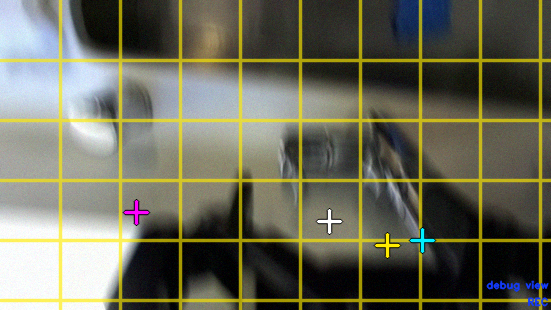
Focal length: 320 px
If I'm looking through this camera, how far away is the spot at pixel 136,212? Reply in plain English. The camera is 10.4 inches from the spot at pixel 136,212.
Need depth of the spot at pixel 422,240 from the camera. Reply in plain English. 7.6 inches or so.
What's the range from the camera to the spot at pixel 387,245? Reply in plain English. Roughly 10.8 inches.
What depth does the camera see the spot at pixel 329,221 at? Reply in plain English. 11.4 inches from the camera.
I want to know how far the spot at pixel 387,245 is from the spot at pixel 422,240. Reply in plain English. Somewhere around 3.3 inches.
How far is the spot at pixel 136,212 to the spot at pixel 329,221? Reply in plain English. Estimated: 6.6 inches.
